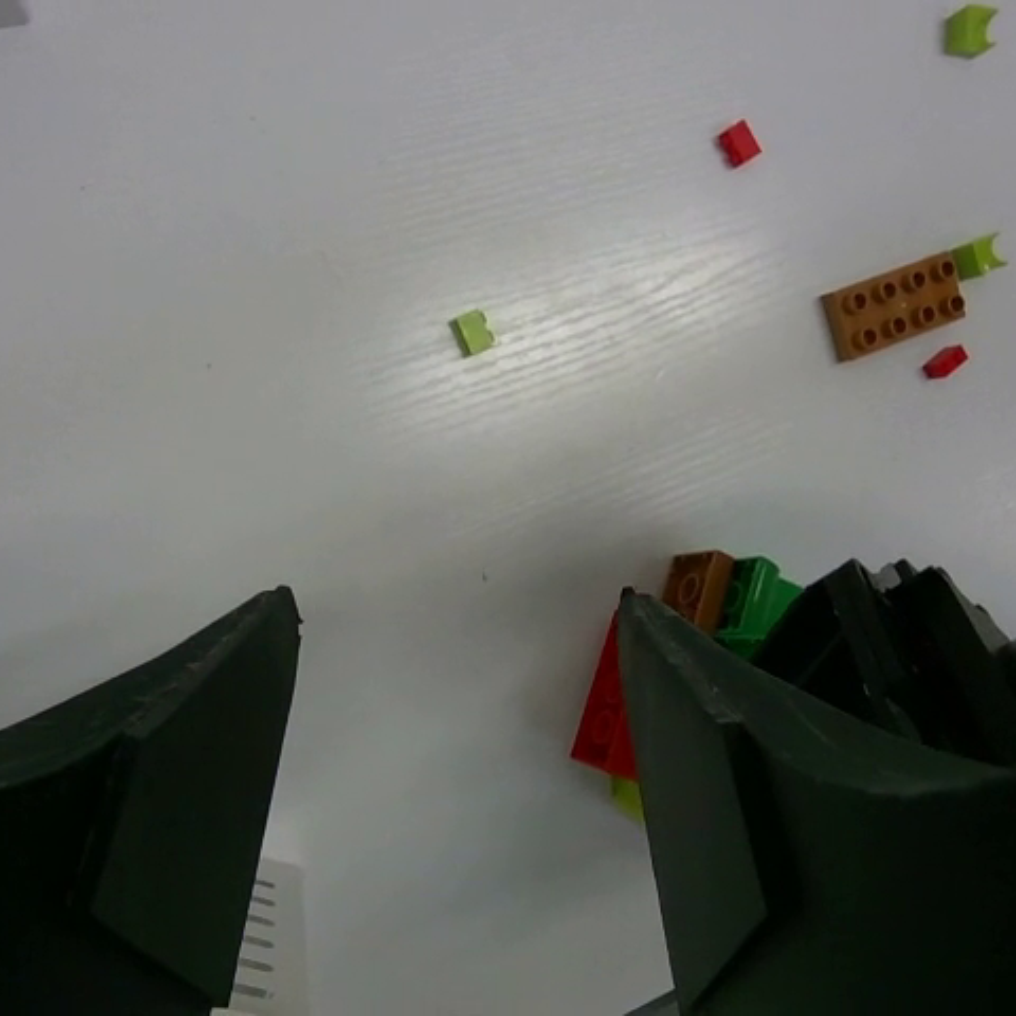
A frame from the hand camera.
With the orange-brown studded brick near <890, 307> as the reference, is the small green brick near <475, 337> to its left or right in the image?
A) left B) right
-> A
Given a maximum jaw aperture of 0.013 m, is the orange-brown studded brick near <890, 307> too wide to be grasped between the jaws?
A) No B) Yes
-> B
